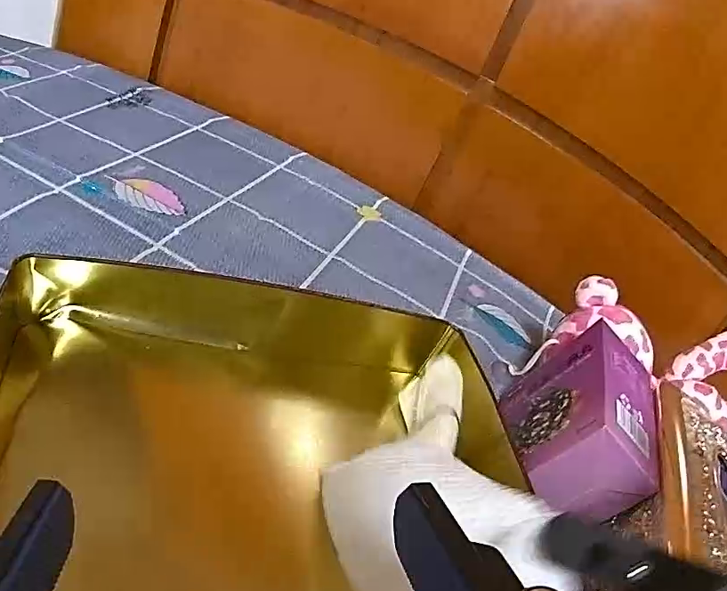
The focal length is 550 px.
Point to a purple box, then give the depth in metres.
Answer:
[583, 423], 0.281 metres

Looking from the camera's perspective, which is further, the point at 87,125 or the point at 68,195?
the point at 87,125

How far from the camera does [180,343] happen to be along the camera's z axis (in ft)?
1.043

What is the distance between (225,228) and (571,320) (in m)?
0.289

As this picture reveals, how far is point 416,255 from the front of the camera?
527mm

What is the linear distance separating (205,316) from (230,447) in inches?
3.26

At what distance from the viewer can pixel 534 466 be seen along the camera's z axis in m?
0.290

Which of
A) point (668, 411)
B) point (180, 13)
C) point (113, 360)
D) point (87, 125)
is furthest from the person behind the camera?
point (180, 13)

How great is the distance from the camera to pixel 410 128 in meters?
0.597

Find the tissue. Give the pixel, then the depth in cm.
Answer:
[378, 522], 24.5 cm

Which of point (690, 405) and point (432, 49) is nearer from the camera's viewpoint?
point (690, 405)

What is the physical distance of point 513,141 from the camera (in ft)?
1.854

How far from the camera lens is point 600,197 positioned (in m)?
0.557

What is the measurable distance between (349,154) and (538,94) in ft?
0.768

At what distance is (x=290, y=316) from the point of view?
33.1 centimetres

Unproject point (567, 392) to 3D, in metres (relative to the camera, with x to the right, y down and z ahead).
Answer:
(0.130, 0.056, 0.323)

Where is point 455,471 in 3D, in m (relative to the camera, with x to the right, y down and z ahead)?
(0.046, 0.082, 0.250)

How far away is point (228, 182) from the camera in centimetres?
49.9

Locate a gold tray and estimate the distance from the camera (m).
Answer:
(58, 290), 0.278 m

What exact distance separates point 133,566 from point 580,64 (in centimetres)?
57.4
